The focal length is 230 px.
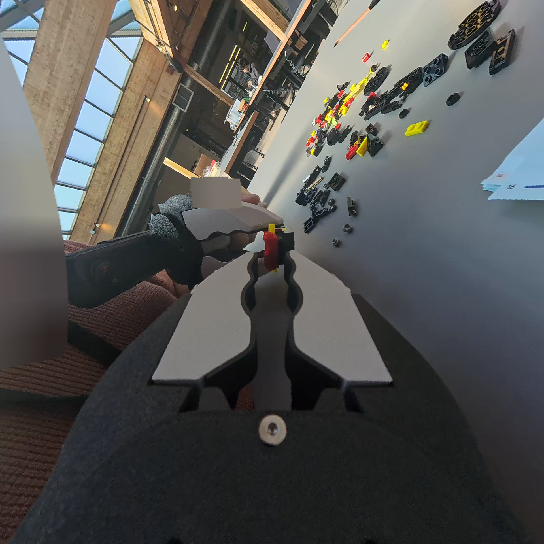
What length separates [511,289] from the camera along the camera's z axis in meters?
0.099

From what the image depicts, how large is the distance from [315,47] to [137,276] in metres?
4.230

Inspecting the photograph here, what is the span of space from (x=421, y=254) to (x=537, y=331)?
0.064 meters

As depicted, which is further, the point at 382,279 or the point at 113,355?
the point at 113,355

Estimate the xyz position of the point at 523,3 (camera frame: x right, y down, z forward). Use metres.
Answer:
(0.168, -0.179, 0.152)

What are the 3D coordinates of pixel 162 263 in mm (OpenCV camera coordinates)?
(-115, -9, 240)

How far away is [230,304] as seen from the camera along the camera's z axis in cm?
8.8

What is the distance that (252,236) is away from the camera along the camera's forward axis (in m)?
0.254

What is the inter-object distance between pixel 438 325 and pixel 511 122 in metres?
0.122

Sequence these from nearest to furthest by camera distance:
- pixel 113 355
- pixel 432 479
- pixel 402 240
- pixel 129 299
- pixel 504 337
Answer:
pixel 432 479, pixel 504 337, pixel 402 240, pixel 113 355, pixel 129 299

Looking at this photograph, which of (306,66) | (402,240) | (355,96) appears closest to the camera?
(402,240)

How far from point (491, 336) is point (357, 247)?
0.355 ft

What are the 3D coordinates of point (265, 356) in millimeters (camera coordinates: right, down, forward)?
(-8, 92, 248)

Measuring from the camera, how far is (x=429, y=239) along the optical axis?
0.141m

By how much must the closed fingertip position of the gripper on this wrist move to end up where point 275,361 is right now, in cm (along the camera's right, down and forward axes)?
(0.4, 9.9, 8.4)

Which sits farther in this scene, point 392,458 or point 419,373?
point 419,373

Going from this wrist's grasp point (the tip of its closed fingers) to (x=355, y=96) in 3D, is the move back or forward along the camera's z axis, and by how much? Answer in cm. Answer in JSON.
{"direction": "forward", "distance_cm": 17.7}

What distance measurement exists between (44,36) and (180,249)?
191.67 inches

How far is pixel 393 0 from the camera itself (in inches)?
13.82

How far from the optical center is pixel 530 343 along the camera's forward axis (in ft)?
0.289

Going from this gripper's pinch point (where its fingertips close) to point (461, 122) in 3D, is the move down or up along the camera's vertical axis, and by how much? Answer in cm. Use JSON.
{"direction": "up", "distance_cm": 9.2}

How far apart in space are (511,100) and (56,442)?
1.168 ft

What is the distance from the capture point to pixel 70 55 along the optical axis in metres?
3.018

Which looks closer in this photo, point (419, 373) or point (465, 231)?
point (419, 373)

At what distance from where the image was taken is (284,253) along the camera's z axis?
0.478 feet

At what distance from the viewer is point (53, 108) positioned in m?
3.123

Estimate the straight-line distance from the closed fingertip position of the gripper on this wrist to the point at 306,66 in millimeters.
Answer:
4453
